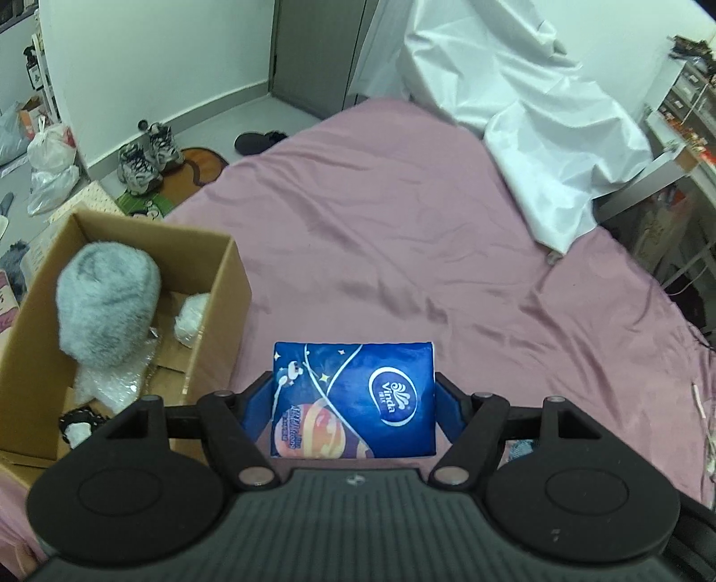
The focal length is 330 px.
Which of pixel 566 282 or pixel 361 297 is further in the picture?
pixel 566 282

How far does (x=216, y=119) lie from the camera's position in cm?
115.4

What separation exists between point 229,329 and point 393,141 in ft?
1.17

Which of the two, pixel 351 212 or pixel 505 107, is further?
pixel 505 107

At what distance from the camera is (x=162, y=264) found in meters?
0.23

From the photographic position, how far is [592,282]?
36.3cm

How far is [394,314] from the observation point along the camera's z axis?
0.29 m

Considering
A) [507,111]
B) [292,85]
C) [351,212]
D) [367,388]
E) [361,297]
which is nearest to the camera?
[367,388]

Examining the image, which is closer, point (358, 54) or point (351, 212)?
point (351, 212)

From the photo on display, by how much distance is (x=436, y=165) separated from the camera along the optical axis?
42.1 cm

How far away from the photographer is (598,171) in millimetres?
463

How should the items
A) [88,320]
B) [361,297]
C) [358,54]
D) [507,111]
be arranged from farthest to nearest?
1. [358,54]
2. [507,111]
3. [361,297]
4. [88,320]

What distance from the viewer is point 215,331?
187mm

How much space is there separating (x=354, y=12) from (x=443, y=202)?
99.8 cm

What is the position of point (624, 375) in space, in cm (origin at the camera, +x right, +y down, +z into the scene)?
(32.1, 9.1, 29.4)

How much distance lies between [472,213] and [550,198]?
0.17 metres

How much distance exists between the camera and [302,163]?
0.38m

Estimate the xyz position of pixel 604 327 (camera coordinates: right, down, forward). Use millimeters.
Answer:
(309, 34, 328)

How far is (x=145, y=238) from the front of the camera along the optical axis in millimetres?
204

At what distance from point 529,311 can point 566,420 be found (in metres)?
0.27

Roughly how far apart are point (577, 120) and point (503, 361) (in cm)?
50.8

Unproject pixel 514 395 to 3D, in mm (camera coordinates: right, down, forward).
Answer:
(143, 85, 265)

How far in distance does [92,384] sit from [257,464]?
0.22 meters
